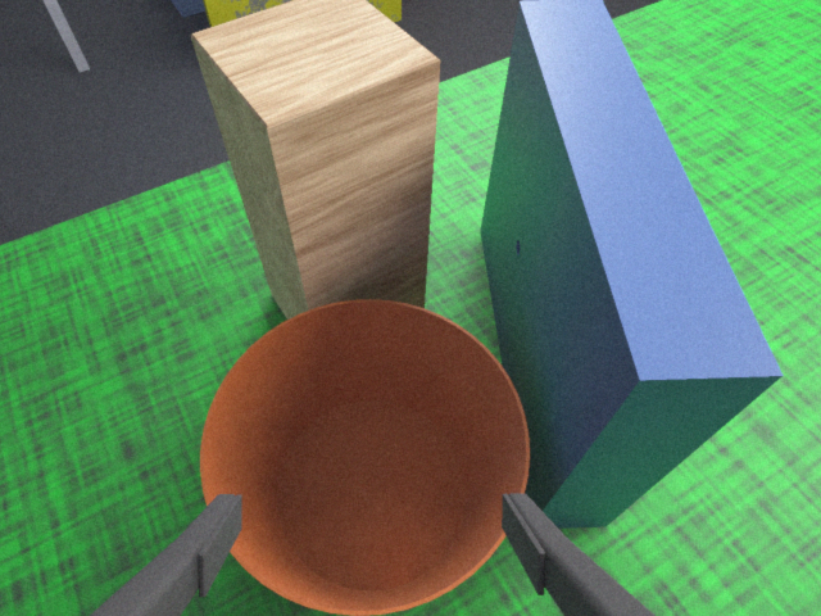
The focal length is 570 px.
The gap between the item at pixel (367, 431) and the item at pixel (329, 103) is 0.7 centimeters.
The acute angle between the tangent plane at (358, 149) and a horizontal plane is 90 degrees.
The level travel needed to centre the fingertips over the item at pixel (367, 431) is 5.3 centimeters.
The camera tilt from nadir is 35 degrees.
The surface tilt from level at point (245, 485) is 75 degrees.
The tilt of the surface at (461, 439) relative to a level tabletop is 72 degrees.
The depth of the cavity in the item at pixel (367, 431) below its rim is 7.4 centimeters.
